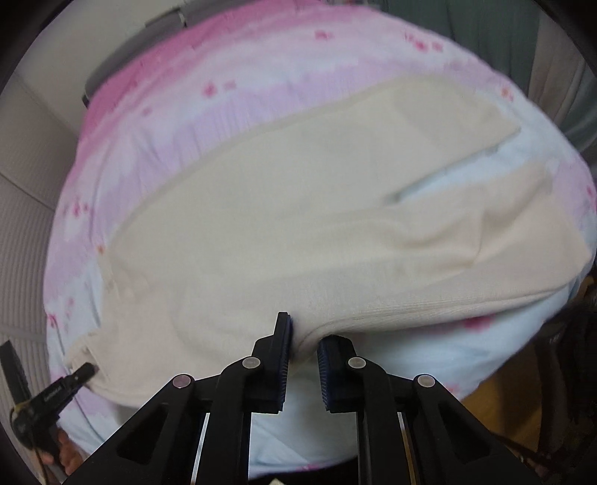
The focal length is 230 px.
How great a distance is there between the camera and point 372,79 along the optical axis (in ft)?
1.095

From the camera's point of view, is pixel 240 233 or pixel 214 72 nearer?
pixel 240 233

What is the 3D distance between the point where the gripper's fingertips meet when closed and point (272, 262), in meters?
0.145

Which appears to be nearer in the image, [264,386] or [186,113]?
[264,386]

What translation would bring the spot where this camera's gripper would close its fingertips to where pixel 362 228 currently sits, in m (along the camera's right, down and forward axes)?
(0.068, -0.070, 0.126)

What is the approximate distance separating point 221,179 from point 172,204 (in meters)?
0.096

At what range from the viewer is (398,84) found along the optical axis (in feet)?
1.064

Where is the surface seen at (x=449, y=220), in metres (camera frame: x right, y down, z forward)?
(0.178, -0.045, 0.234)

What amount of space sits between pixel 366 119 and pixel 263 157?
0.175m

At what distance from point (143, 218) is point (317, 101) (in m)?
0.368

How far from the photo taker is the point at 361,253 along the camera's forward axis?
25.0 cm

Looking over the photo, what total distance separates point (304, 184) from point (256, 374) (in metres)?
0.257

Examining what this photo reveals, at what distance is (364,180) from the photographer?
0.279 metres

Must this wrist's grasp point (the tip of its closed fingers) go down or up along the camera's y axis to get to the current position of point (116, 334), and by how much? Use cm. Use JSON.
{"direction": "down", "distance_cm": 9.8}

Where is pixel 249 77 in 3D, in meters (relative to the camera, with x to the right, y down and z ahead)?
(-0.112, -0.389, 0.376)

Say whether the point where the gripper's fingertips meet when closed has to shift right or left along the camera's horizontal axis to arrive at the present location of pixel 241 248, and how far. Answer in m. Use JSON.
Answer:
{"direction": "left", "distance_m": 0.076}

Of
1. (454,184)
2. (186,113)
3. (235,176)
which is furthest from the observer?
(186,113)

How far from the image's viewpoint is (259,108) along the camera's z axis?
342mm

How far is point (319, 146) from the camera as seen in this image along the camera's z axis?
0.304 meters

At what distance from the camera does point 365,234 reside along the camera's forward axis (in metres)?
0.253

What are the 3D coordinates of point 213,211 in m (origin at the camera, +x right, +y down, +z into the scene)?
(-0.124, -0.066, 0.305)

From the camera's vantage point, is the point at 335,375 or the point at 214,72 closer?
the point at 335,375

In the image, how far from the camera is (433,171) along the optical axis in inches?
10.49

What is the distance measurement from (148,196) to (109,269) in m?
0.169

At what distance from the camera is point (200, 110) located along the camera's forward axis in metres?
0.369

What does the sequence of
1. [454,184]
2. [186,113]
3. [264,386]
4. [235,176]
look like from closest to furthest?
[264,386] → [454,184] → [235,176] → [186,113]

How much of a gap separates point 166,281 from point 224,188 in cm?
15.7
